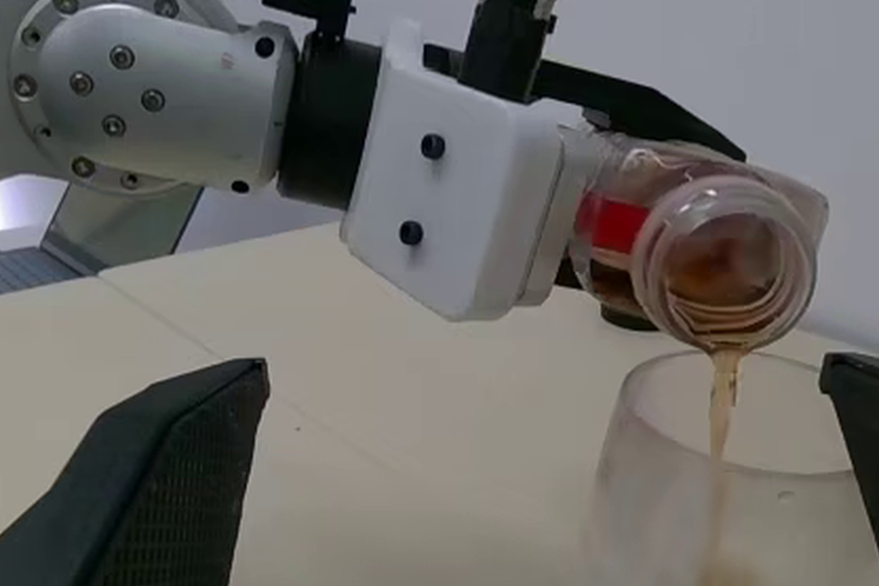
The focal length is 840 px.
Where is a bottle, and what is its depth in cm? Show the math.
Pixel: (669, 264)
Edge pixels: (576, 225), (814, 269)
Apparent size = sqrt((814 - 576)^2 + (269 - 225)^2) = 242 px
True size: about 5.7 cm
Distance = focal length * true size / apparent size = 840 * 5.7 / 242 = 19.8 cm
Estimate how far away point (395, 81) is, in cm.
19.9
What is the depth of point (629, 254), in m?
0.203
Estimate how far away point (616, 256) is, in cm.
20.5
